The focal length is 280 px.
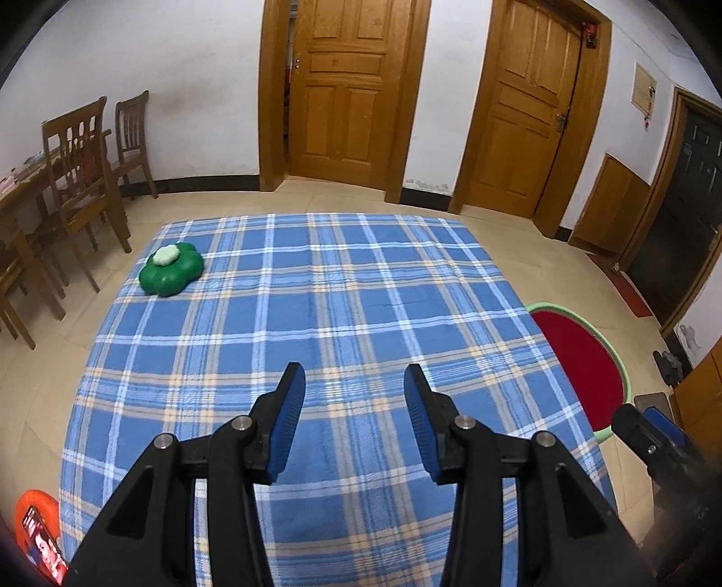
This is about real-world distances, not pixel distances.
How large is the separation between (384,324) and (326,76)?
1944 mm

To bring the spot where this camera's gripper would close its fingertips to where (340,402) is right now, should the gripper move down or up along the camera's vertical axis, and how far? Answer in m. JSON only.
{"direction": "down", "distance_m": 0.053}

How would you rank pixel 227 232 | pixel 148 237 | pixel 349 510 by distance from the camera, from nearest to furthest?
pixel 349 510, pixel 227 232, pixel 148 237

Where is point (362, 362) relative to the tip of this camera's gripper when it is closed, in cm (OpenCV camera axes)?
(0.5, 2.5, 12.7)

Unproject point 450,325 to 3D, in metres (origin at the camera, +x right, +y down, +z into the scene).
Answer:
(0.105, 0.030, 0.299)

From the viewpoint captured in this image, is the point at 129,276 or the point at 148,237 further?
the point at 148,237

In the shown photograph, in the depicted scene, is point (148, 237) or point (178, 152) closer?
point (148, 237)

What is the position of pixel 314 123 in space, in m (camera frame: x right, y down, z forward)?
(-0.315, -1.272, 1.706)

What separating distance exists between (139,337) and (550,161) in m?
2.563

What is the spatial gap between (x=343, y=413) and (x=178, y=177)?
226.4cm

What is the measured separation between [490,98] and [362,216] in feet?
5.191

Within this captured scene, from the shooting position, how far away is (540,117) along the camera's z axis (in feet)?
4.590

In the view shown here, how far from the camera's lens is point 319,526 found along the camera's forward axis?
0.148 metres

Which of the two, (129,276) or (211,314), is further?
(129,276)

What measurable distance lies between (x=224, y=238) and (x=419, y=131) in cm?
152.9

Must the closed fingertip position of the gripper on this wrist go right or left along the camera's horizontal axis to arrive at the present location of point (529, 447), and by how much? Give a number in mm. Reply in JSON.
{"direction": "right", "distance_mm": 51}

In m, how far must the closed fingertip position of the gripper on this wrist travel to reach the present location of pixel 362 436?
0.106

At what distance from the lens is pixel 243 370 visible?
237mm

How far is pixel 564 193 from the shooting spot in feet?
5.183

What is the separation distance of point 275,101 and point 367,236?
164.4cm

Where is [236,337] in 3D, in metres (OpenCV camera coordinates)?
(-0.124, 0.039, 0.263)

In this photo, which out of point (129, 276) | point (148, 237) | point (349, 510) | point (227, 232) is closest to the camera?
point (349, 510)

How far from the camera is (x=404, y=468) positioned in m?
0.186

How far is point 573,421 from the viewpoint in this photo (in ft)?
0.686

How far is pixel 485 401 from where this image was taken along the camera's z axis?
0.760 feet

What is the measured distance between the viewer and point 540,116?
1390mm

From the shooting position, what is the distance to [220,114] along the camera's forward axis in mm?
1375
